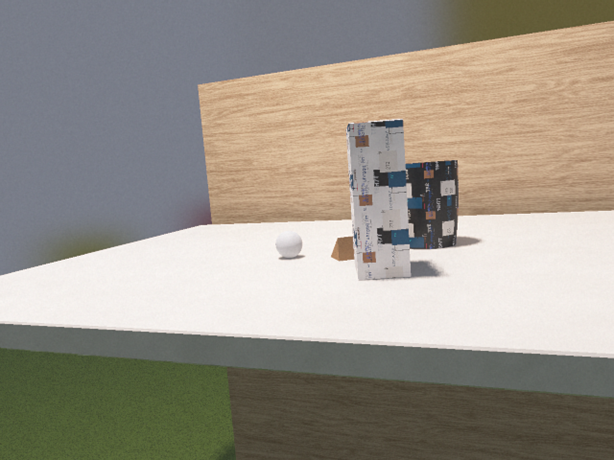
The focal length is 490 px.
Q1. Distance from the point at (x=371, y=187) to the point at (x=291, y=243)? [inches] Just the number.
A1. 8

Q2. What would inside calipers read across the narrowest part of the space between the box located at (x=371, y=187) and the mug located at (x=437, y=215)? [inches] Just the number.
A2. 3

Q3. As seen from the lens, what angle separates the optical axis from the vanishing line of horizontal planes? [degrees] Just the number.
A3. 7

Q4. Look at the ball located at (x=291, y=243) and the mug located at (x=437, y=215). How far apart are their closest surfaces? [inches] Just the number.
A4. 6

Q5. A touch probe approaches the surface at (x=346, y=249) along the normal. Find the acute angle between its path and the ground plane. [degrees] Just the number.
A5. 0

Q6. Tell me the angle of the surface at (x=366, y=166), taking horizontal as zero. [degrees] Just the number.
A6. 90

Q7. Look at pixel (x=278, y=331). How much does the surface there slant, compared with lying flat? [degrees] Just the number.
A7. 1

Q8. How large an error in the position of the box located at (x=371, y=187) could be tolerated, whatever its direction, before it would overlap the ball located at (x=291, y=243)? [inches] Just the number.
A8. 4

